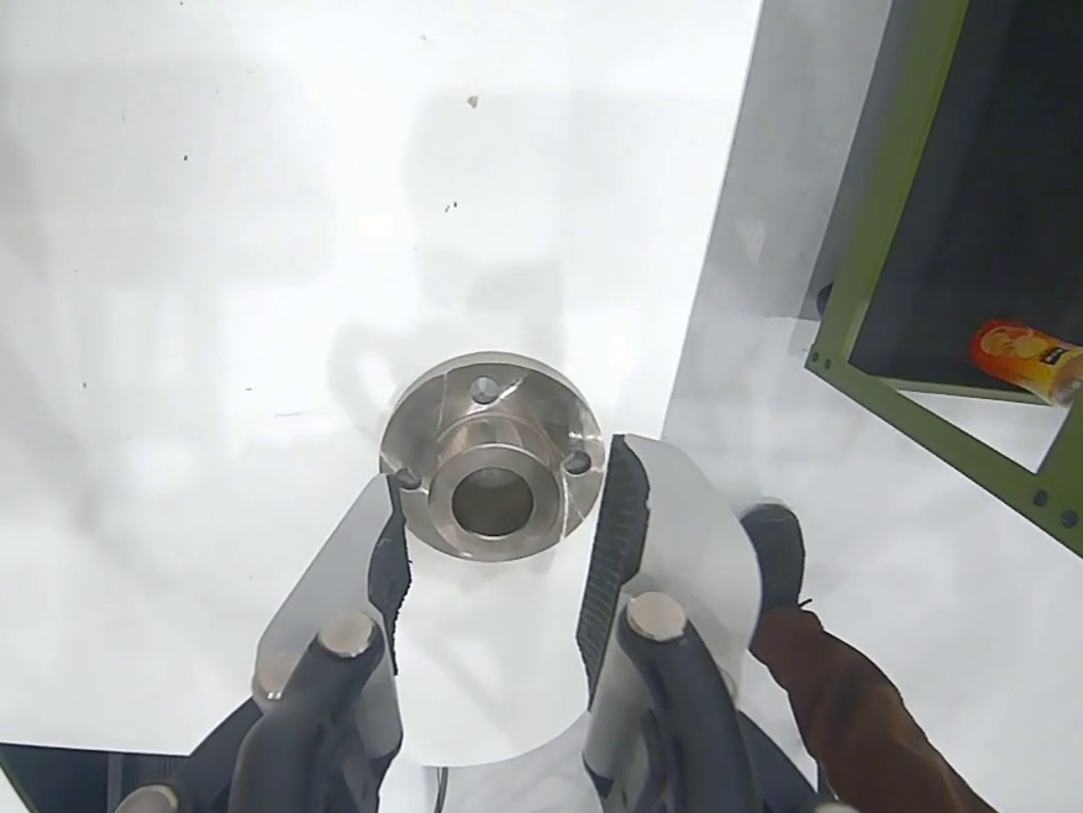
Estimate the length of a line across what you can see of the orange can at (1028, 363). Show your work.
Physical size: about 6.4 cm
Edge pixels: (1020, 388), (1040, 330)
Size in pixels = sqrt((1040 - 1020)^2 + (388 - 330)^2) = 61 px
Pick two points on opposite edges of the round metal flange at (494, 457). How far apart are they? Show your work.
Physical size: about 4.9 cm
Edge pixels: (449, 361), (539, 552)
Size in pixels = sqrt((539 - 449)^2 + (552 - 361)^2) = 211 px
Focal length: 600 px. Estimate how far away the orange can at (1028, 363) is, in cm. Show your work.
Distance = focal length * physical size / size in pixels = 600 * 6.4 / 61 = 63.0 cm
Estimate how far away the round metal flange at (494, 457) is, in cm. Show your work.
Distance = focal length * physical size / size in pixels = 600 * 4.9 / 211 = 13.9 cm
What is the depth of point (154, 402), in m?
0.145
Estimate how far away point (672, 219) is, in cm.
12.5
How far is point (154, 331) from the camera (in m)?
0.136
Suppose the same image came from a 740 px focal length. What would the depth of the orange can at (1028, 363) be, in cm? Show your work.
Distance = focal length * physical size / size in pixels = 740 * 6.4 / 61 = 77.6 cm
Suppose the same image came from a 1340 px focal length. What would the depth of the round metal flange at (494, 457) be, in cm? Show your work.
Distance = focal length * physical size / size in pixels = 1340 * 4.9 / 211 = 31.1 cm
